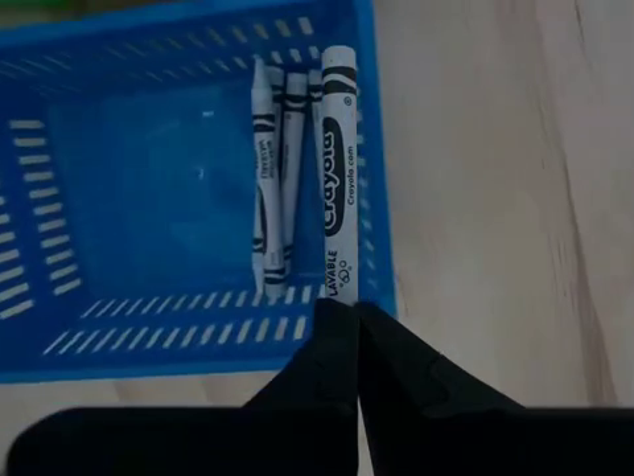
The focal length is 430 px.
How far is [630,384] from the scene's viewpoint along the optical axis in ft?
0.61

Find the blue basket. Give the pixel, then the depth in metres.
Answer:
[25, 198], 0.172 metres

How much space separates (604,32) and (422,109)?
0.07m

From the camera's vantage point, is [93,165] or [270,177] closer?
[270,177]

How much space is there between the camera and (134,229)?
0.19 meters

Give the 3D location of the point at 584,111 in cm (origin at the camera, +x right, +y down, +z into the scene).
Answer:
(10.4, -4.9, 16.5)

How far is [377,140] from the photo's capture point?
0.12 m

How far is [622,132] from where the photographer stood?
165 millimetres

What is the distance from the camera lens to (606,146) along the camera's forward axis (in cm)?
16.7

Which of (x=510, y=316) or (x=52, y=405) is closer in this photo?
(x=510, y=316)

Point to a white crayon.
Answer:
(340, 173)

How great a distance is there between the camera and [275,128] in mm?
162

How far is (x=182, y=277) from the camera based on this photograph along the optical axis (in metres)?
0.19

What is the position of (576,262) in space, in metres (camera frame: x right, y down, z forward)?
(0.109, 0.010, 0.178)

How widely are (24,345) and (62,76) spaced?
0.10 meters

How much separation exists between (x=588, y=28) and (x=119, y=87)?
7.11 inches

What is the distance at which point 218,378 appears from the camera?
0.21 meters

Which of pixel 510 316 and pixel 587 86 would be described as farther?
pixel 510 316

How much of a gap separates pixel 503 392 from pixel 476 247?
0.230ft
